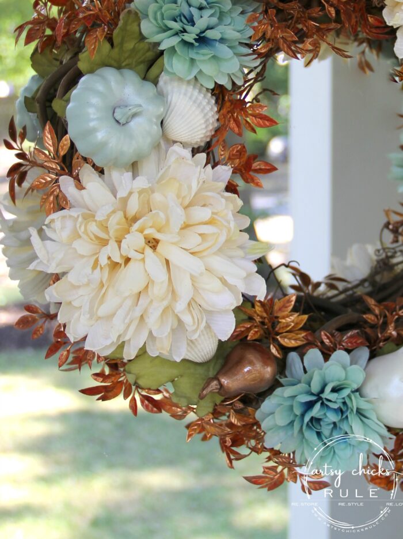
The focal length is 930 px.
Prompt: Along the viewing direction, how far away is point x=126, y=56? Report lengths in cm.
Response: Around 66.6 cm

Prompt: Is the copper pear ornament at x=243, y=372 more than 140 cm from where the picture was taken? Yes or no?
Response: No

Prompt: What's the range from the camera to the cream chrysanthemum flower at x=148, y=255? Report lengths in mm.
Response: Around 630 mm

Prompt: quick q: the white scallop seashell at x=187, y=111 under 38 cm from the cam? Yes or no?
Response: No

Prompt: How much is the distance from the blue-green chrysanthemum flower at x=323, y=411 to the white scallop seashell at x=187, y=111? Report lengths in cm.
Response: Around 24.1 cm

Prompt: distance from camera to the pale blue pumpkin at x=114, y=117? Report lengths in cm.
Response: Around 64.7 cm

